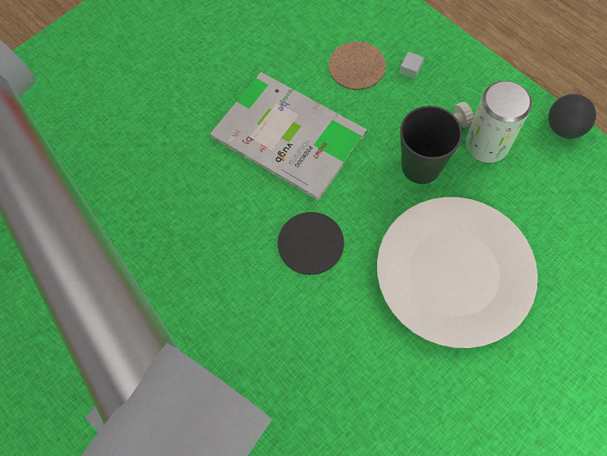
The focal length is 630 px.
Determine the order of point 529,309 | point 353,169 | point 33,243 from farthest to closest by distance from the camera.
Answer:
1. point 353,169
2. point 529,309
3. point 33,243

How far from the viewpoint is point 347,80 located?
1.007m

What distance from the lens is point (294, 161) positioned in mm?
946

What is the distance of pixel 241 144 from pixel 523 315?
0.476m

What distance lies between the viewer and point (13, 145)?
577mm

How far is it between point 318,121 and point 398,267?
26.5 centimetres

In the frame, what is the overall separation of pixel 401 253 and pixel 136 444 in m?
0.570

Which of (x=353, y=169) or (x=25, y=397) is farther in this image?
(x=353, y=169)

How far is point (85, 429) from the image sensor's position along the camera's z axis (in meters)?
0.820

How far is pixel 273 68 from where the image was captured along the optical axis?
1027 mm

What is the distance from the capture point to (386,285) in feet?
2.823

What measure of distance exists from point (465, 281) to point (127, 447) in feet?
1.961

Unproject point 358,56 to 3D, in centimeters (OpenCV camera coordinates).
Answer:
(9.0, -28.0, 102.4)

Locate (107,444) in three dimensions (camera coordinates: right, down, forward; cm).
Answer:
(-12.1, 13.3, 38.5)

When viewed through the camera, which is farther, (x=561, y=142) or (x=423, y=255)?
(x=561, y=142)

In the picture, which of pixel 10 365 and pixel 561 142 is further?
pixel 561 142

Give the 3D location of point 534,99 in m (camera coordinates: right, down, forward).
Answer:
(0.364, -0.202, 0.985)

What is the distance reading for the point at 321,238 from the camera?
2.969ft

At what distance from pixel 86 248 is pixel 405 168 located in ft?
1.771

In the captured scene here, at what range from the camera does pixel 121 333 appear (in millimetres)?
437

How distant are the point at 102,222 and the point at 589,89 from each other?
1684 mm

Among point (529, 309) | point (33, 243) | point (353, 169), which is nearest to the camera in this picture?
point (33, 243)

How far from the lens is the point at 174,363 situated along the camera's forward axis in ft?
1.314
